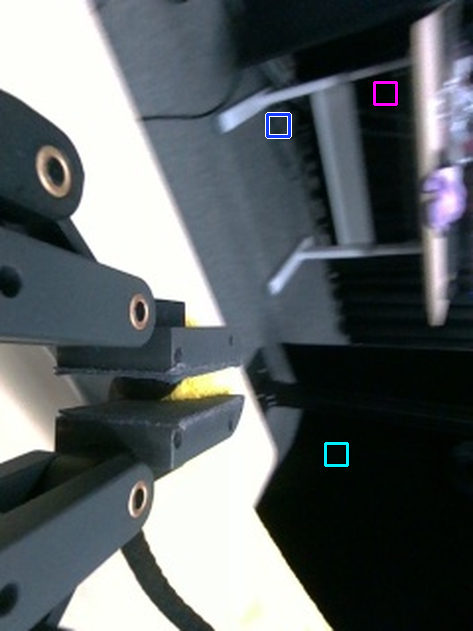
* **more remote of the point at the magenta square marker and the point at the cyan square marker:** The point at the magenta square marker.
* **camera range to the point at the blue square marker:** 2.18 m.
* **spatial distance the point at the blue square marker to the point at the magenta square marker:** 0.50 m.
